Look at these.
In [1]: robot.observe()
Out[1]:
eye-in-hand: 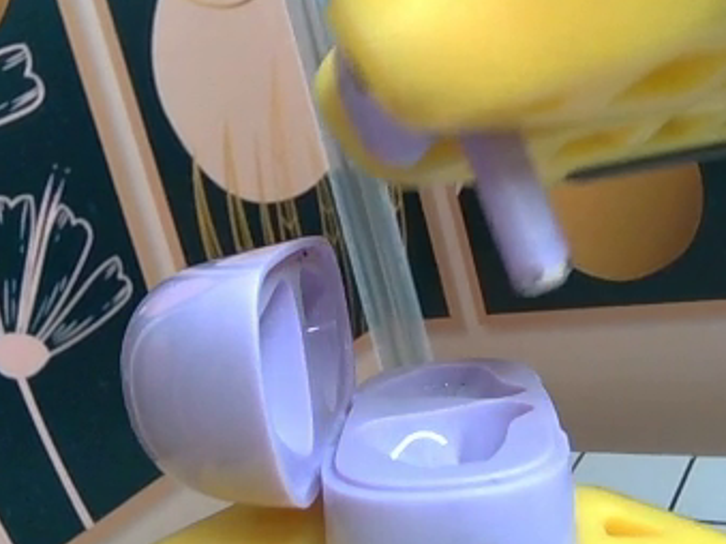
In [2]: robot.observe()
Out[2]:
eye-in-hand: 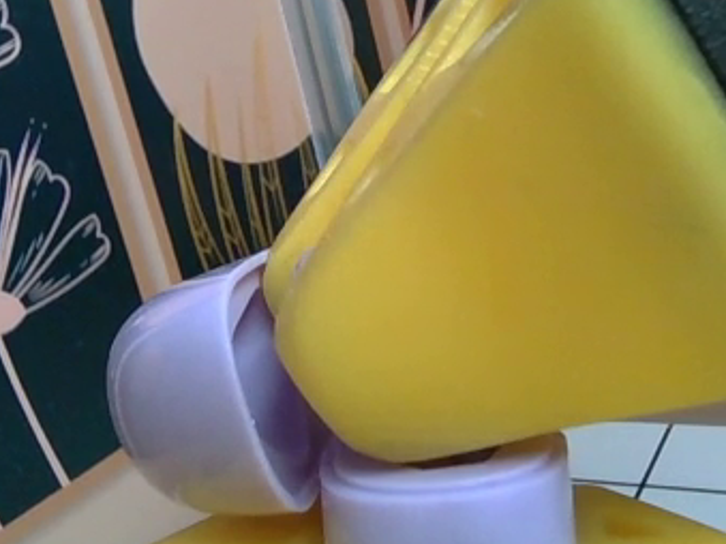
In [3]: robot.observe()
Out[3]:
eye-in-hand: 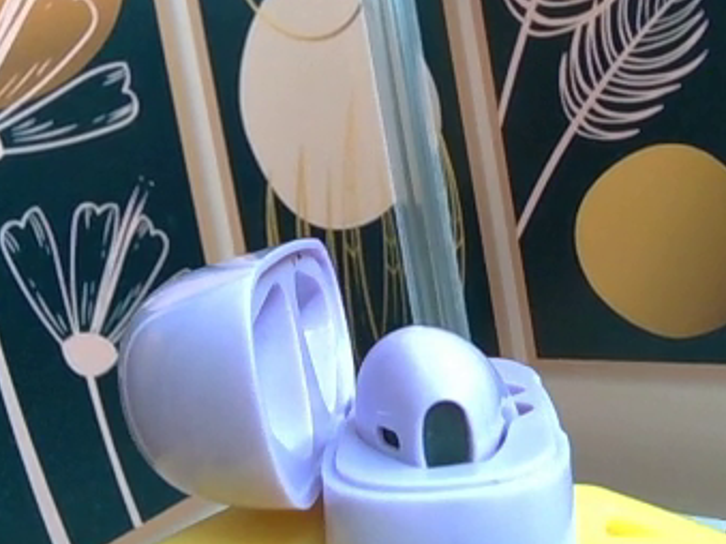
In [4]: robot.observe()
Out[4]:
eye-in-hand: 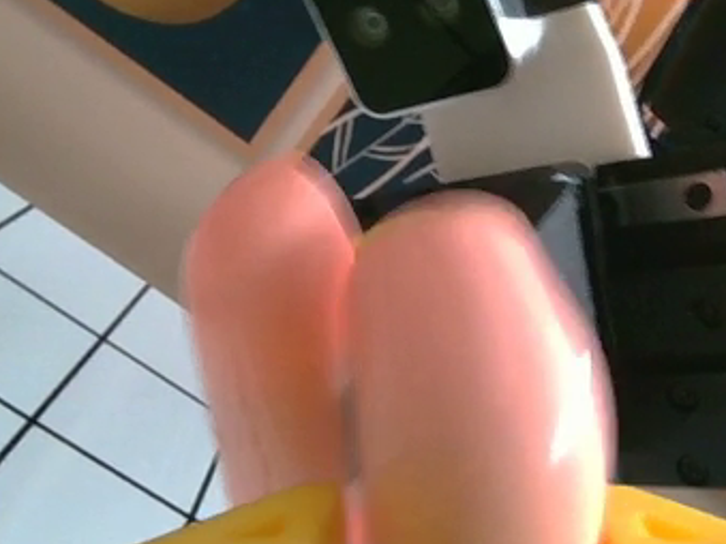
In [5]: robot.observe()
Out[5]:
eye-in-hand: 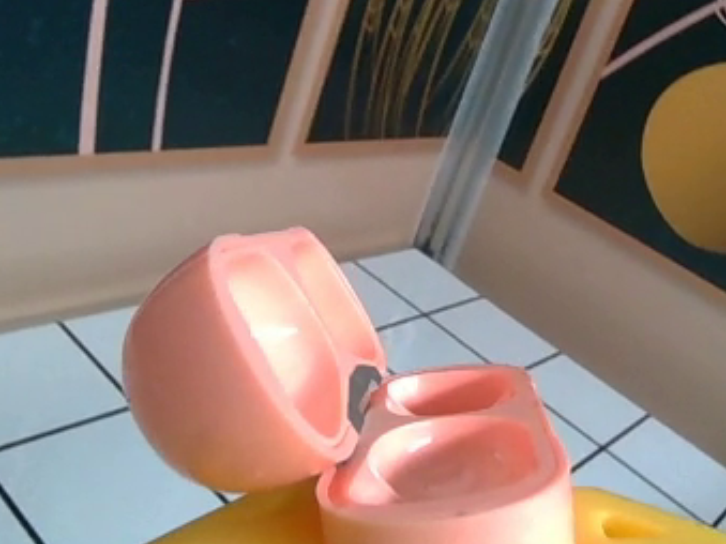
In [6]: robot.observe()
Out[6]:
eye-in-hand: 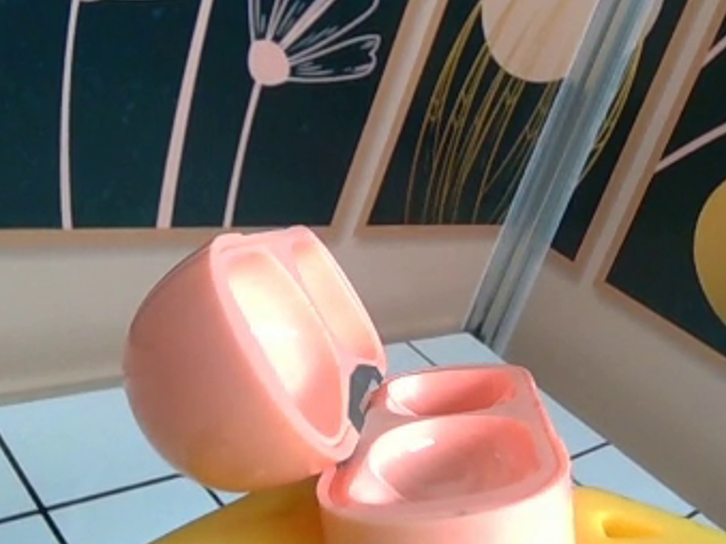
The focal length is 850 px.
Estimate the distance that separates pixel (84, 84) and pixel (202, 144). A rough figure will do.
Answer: around 0.10m
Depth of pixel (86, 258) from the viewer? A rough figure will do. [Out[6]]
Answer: around 0.61m
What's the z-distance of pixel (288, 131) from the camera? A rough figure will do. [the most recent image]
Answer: around 0.66m
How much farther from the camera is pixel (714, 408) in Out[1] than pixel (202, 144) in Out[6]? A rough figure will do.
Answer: 0.13m
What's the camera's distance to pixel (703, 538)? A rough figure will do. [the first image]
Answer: around 0.07m
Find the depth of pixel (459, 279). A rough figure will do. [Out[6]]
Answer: around 0.92m
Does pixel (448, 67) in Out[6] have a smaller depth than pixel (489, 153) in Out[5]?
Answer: yes
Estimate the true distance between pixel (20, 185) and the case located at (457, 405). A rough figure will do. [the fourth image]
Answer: around 0.64m
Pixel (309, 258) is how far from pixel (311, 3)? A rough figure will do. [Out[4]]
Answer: around 0.11m
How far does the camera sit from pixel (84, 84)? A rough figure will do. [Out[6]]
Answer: around 0.54m
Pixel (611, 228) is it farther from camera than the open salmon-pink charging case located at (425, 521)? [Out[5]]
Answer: yes
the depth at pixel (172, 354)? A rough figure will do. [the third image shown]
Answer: around 0.07m
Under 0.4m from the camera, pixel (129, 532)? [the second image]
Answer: no
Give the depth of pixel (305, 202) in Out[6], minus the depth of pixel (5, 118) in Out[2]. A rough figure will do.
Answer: 0.12m
